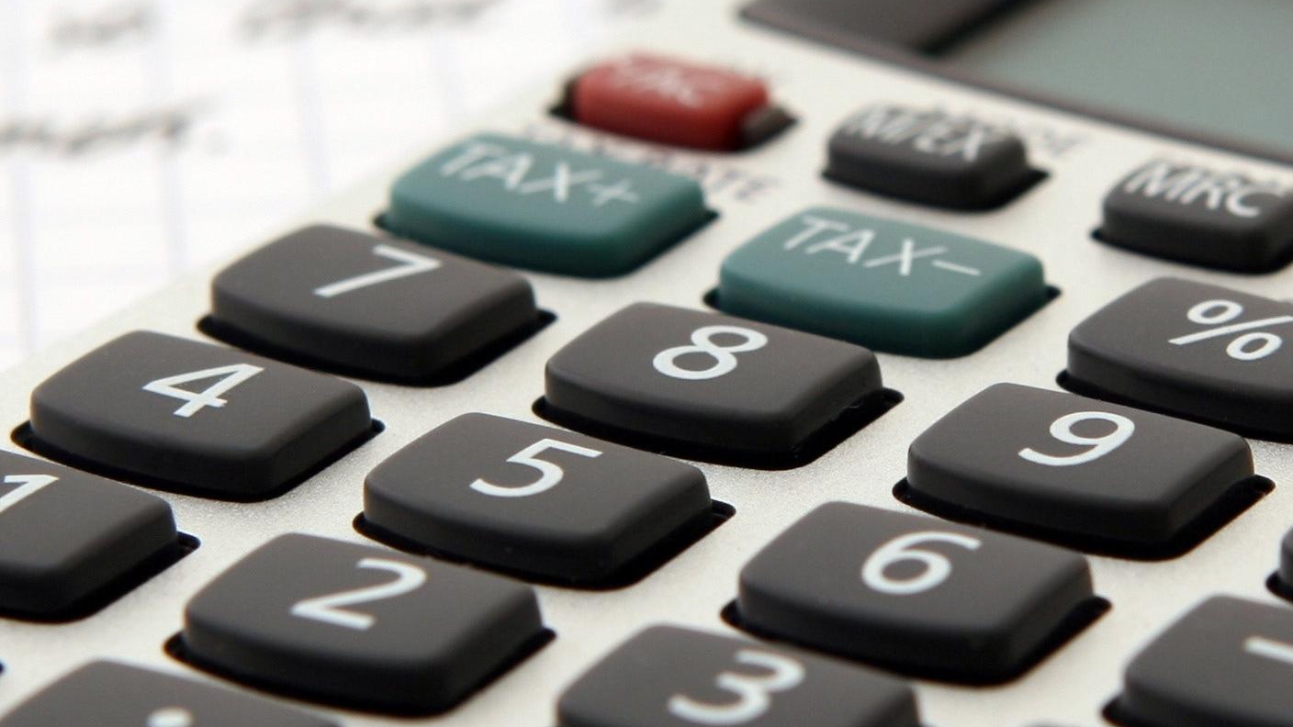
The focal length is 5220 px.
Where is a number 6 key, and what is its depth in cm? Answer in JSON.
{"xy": [914, 593], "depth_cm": 16.2}
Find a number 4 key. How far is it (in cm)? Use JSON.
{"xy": [194, 417], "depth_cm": 17.3}
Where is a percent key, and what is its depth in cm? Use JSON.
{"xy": [1235, 359], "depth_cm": 17.5}
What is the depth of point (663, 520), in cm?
16.9
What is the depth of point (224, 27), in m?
0.235
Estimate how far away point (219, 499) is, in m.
0.172
